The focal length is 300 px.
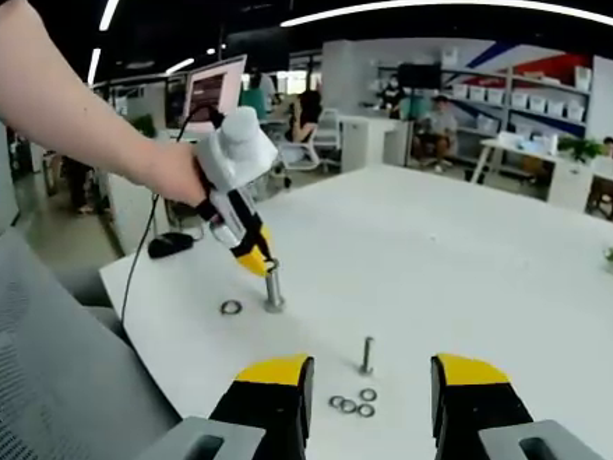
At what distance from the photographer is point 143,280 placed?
49.7 cm

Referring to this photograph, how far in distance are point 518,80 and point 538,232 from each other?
4792 mm

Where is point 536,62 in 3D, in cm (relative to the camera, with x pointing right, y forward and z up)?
(373.0, 324.2, 291.1)

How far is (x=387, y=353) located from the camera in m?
0.34

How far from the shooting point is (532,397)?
8.93 inches

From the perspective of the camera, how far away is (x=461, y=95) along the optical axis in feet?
14.27

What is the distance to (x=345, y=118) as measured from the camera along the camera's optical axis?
3636 mm

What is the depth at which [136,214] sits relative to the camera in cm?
179.9

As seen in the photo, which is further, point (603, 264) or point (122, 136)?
point (603, 264)

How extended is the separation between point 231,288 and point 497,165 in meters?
4.74

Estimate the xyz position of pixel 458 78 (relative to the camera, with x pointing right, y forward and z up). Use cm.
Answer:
(262.5, 429.9, 275.7)

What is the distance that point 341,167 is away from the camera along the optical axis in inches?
148.04

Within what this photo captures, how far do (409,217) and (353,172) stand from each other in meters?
0.46

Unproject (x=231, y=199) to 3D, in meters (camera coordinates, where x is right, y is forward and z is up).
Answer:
(-0.090, 0.341, 0.036)

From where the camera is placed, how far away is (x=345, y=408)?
0.27 m

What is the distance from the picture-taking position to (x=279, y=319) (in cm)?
40.8

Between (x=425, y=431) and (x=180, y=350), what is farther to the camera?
(x=180, y=350)

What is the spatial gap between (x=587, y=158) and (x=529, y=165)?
1.65 m

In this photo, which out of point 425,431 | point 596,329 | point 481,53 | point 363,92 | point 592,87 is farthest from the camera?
point 363,92

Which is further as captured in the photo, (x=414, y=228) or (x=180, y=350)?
(x=414, y=228)

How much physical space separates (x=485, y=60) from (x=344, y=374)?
18.598 ft

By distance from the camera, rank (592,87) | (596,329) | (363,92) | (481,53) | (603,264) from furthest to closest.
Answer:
(363,92) > (481,53) > (592,87) > (603,264) > (596,329)

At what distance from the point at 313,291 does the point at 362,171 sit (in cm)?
79.2
